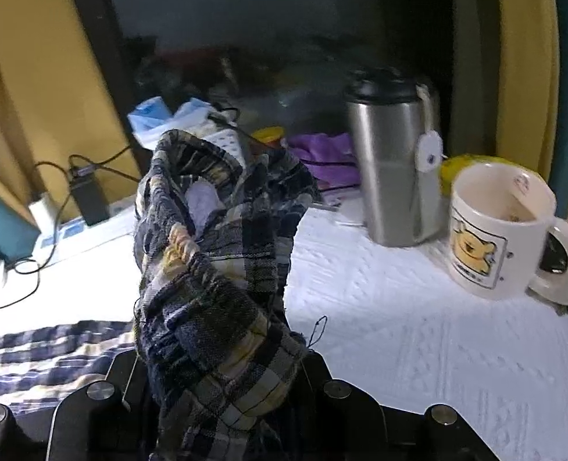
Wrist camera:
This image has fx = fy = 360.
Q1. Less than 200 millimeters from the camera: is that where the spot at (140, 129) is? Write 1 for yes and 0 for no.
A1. 0

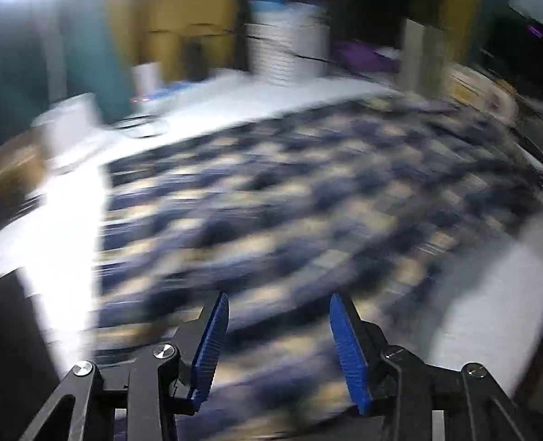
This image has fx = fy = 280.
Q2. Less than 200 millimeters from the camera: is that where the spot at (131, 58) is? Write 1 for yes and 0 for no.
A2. 0

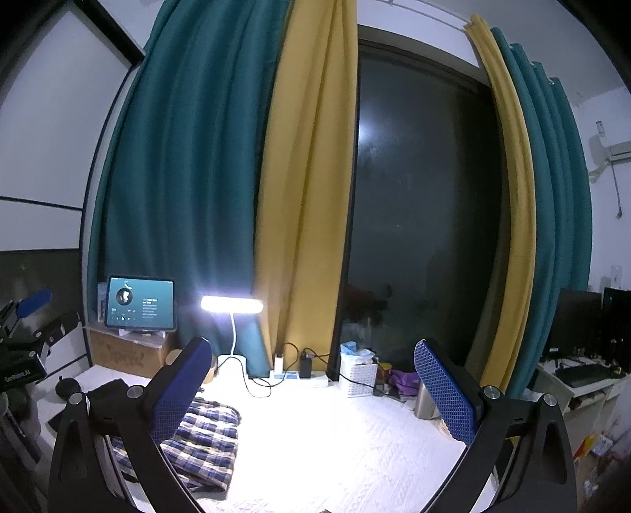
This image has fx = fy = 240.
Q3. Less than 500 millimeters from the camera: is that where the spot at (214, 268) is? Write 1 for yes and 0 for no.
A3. 0

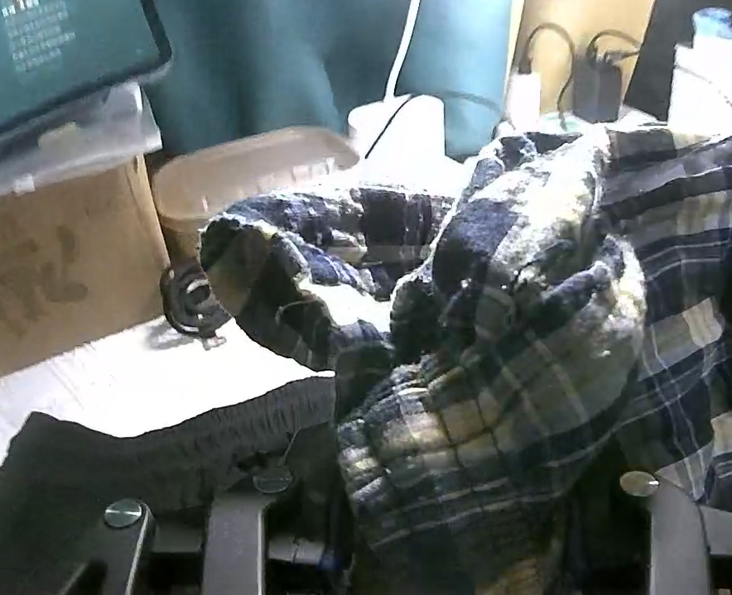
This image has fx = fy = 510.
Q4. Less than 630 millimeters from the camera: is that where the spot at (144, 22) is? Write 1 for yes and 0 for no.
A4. 1

